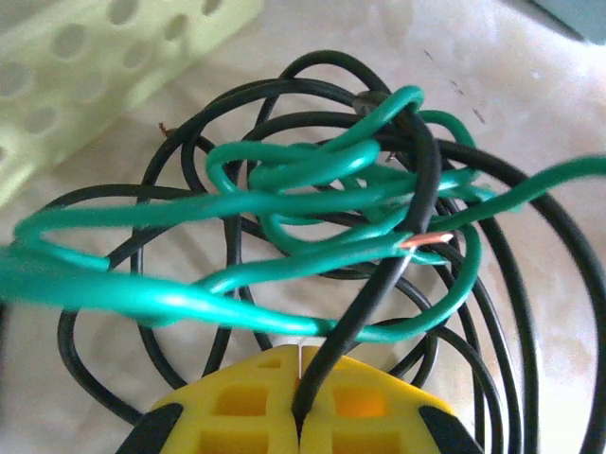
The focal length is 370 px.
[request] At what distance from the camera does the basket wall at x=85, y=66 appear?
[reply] 8.7 cm.
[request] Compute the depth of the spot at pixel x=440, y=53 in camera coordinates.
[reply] 15.1 cm.
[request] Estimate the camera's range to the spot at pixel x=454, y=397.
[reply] 11.1 cm.
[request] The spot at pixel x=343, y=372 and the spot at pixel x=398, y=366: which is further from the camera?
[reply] The spot at pixel x=398, y=366.
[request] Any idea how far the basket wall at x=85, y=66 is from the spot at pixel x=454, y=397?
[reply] 13.4 cm.
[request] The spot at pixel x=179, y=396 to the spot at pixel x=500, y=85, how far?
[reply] 16.3 cm.
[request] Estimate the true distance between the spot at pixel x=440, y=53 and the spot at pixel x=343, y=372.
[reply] 13.6 cm.
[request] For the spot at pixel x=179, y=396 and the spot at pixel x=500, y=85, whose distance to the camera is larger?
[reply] The spot at pixel x=500, y=85.
